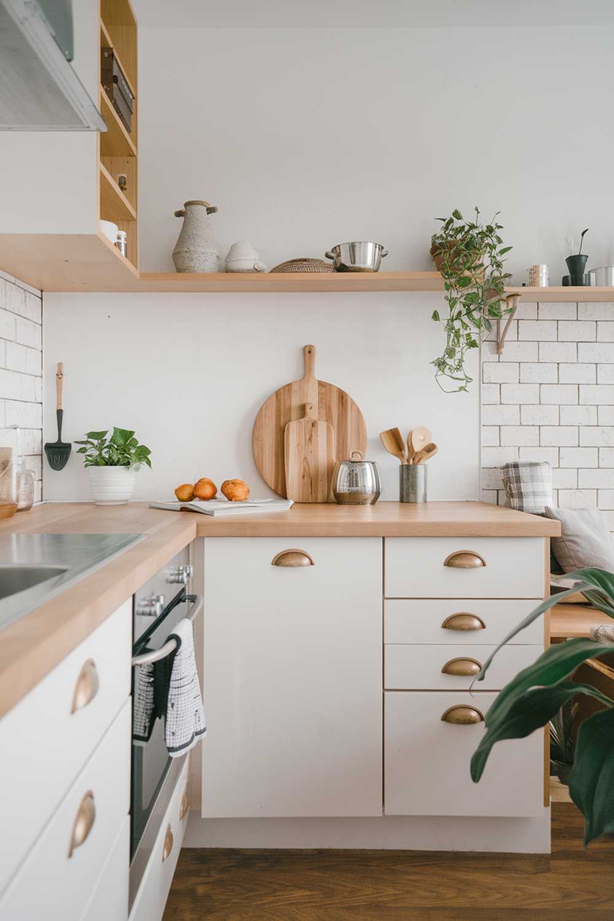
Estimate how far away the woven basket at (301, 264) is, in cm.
227.7
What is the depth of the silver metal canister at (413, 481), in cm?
238.9
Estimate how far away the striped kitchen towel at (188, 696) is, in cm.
137.3
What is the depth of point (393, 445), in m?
2.482
